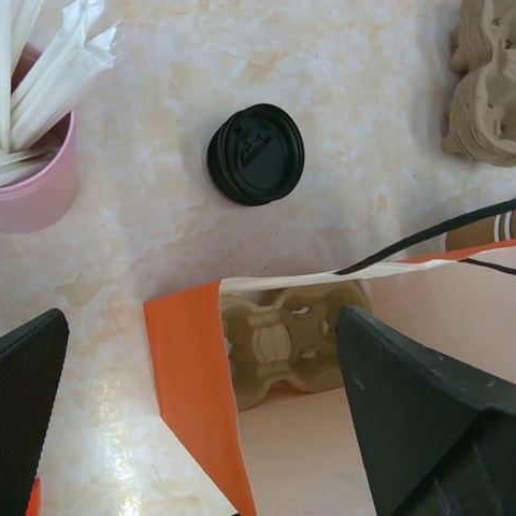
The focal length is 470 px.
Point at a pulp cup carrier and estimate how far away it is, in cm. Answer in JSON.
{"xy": [286, 339], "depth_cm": 45.8}
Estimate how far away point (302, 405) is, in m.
0.44
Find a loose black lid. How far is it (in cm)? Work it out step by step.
Location: (256, 155)
Endpoints: (209, 173), (301, 139)
Apparent size = sqrt((301 - 209)^2 + (173 - 139)^2) = 98 px
Real size: about 10.1 cm
Distance from the camera = focal length * real size / apparent size = 470 * 10.1 / 98 = 48.4 cm
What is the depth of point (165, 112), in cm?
48.1
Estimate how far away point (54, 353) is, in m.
0.14
